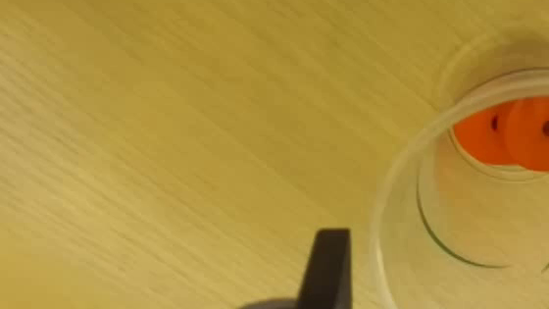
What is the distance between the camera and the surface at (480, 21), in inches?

roughly 10.4 inches

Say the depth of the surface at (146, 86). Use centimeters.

roughly 30.9 centimeters

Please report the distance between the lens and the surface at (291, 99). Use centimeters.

roughly 29.6 centimeters

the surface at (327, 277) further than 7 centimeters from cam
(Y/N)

Y

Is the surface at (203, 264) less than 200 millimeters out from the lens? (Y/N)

N

